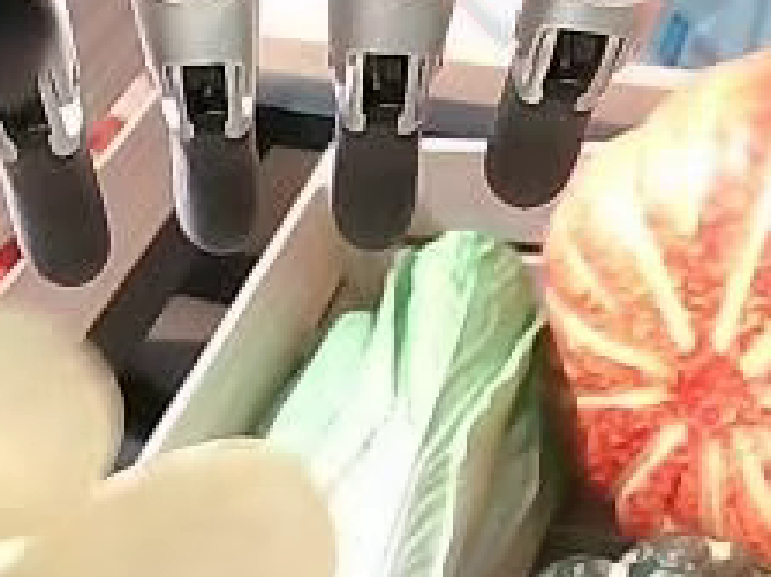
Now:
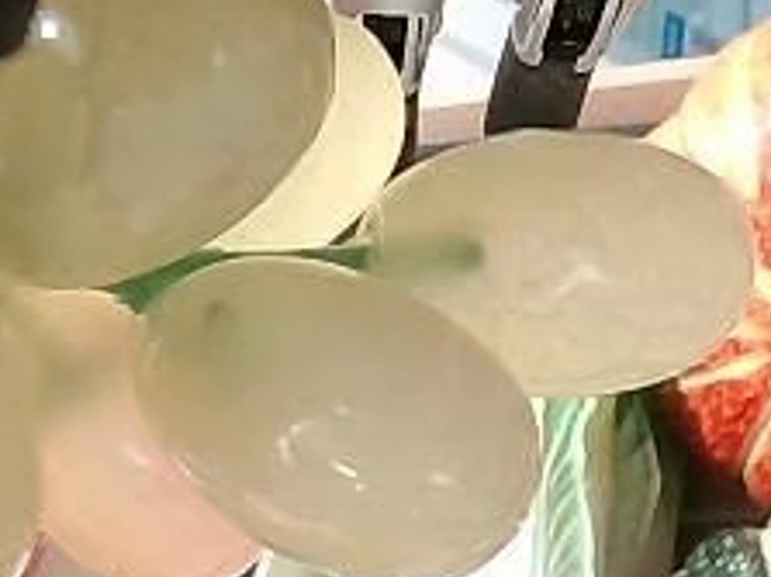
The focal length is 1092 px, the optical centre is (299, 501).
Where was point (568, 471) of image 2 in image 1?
[444, 465]
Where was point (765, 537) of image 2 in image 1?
[614, 572]
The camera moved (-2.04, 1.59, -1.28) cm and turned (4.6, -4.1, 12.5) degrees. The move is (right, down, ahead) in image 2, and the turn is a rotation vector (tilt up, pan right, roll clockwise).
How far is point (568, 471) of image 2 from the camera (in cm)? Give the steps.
In image 1: (444, 465)
Lens distortion: small
With the camera's turn undone = (444, 465) rotated by (-4.6, 4.1, -12.5) degrees = (522, 513)
Disparity in x = 522 - 568 = -46 px
Pixels from centre = 522 - 299 = 223 px
Depth = (focal length * move right - pixels from centre * move ahead) / disparity = (1092 * (-2.04) - 223 * (-1.28)) / (-46) = (-2227.68 - (-285.44)) / (-46) = -1942.24 / (-46) = 42.2 cm
